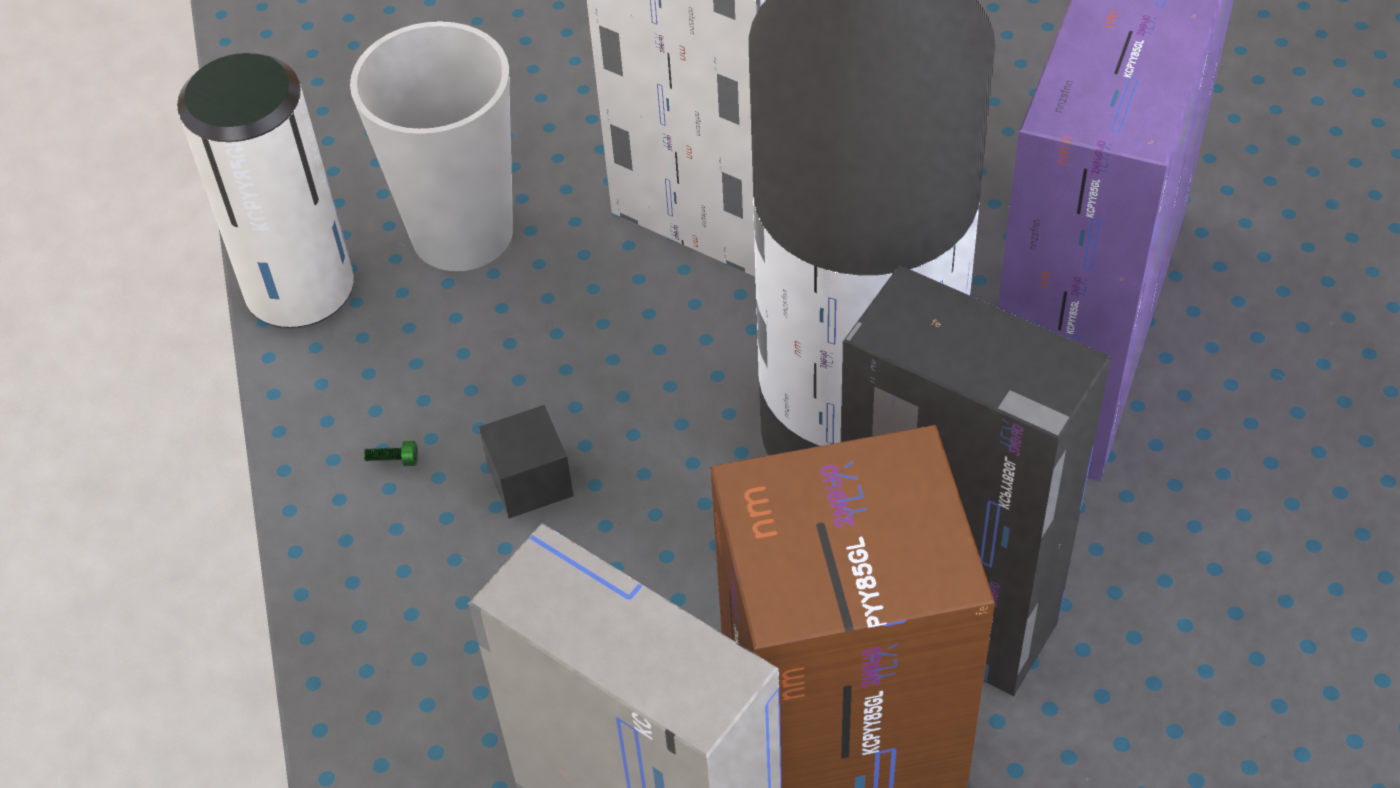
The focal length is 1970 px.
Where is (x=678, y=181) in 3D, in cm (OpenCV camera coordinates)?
(-1.0, -9.9, 92.3)

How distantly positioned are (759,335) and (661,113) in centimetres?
12.9

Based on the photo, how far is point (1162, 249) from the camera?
2.751ft

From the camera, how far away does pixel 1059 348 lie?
0.682m

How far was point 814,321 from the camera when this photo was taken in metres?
0.771

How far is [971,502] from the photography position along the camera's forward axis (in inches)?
28.26

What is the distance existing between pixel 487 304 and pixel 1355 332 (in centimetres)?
40.5

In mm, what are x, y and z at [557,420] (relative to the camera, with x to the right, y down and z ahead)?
(-65, 12, 899)

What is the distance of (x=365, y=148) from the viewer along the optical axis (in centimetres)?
100.8

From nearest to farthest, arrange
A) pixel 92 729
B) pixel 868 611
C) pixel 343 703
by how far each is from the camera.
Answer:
1. pixel 868 611
2. pixel 343 703
3. pixel 92 729

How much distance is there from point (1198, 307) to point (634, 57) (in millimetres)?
288

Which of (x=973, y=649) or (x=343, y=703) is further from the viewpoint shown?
(x=343, y=703)

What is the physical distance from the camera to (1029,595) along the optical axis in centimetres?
74.1

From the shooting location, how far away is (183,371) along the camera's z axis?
6.089 feet

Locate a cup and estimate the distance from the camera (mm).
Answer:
(450,161), 884 mm

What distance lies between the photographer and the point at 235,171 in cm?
84.8

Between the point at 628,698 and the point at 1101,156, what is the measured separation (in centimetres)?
26.9

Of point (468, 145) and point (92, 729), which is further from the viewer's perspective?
point (92, 729)
